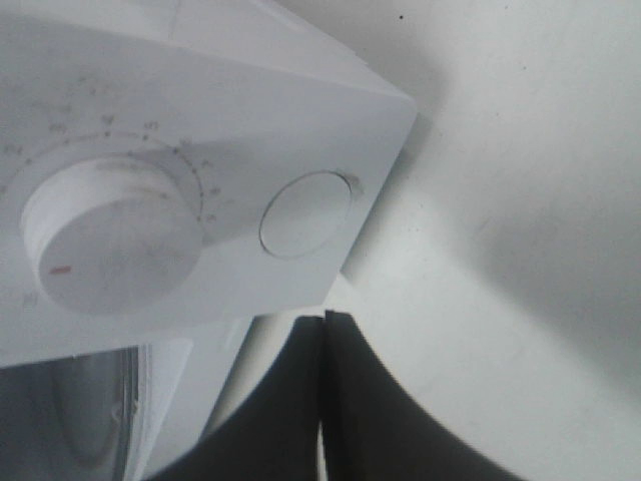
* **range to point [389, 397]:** 3.2 in
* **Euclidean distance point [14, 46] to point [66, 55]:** 0.4 in
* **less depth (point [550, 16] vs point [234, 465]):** Point [234, 465]
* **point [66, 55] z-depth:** 4.0 in
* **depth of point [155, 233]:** 4.7 in
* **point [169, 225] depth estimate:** 4.7 in
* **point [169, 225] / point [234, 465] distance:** 2.7 in
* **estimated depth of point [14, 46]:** 3.8 in
